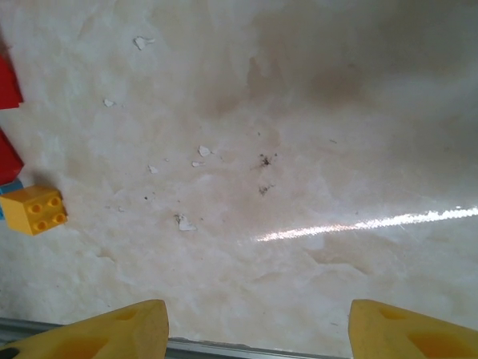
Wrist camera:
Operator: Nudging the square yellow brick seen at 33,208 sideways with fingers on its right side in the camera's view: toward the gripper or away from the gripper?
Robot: Away from the gripper.
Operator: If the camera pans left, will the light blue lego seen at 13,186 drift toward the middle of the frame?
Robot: Yes.
